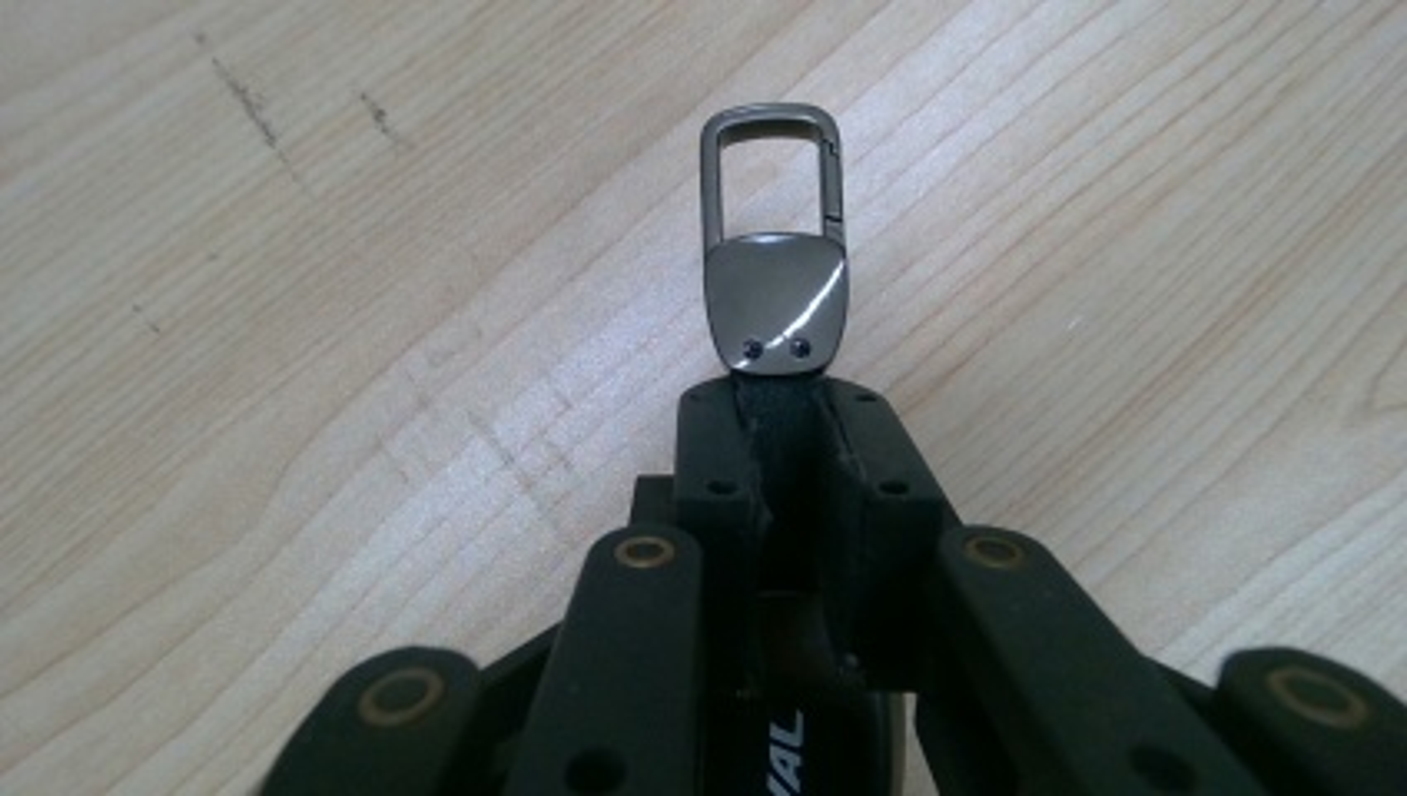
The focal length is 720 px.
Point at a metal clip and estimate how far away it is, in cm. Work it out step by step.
Pixel: (774, 273)
Opposite edges: (769, 104), (780, 372)
Apparent span = √((780 - 769)² + (372 - 104)²) = 268 px
Real span ≈ 3.6 cm
Depth = focal length · real span / apparent span = 720 · 3.6 / 268 = 9.7 cm
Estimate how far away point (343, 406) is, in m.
0.14
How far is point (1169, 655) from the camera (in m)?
0.14
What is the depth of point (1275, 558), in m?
0.14
